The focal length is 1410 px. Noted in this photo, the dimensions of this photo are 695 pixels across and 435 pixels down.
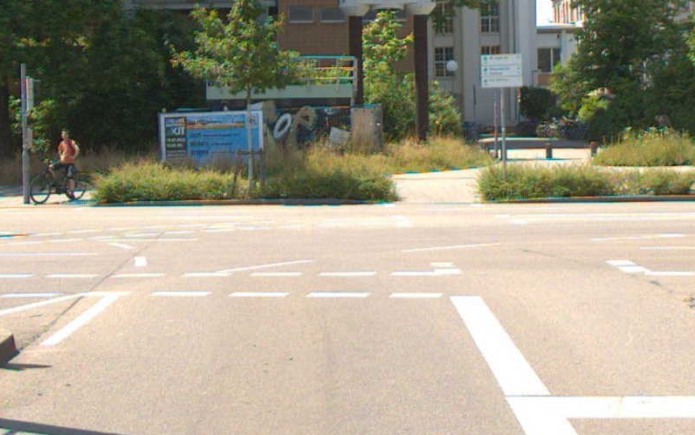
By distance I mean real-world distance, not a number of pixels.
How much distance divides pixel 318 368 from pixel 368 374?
1.20 ft

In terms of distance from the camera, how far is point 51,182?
3694 centimetres

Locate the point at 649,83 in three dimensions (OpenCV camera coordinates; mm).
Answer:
(14133, -5965, 65347)

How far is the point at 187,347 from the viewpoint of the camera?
9306 millimetres

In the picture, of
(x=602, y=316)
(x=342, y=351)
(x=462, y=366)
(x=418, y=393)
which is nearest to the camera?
(x=418, y=393)

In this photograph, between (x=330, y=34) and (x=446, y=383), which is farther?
(x=330, y=34)

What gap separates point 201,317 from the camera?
10.7 m

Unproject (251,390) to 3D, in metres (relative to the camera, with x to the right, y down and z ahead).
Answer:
(-0.53, 0.90, 7.91)

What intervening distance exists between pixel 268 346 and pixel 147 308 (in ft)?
7.14

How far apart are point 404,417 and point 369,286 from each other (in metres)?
5.51

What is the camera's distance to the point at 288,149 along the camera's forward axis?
146 ft

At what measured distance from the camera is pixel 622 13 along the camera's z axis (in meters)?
68.7

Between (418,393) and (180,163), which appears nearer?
(418,393)

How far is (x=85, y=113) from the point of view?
5448 cm

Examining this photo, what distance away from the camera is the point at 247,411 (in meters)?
7.35

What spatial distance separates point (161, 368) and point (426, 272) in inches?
211

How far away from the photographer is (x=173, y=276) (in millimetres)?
13778

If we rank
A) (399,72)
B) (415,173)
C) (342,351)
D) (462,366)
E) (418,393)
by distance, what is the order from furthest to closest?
1. (399,72)
2. (415,173)
3. (342,351)
4. (462,366)
5. (418,393)

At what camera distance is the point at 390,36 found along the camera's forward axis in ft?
198

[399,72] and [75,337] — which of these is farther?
[399,72]

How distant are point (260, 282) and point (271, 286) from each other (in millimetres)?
489

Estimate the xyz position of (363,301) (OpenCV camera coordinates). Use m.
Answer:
(0.13, 0.64, 11.45)

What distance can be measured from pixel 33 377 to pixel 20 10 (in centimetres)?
3843
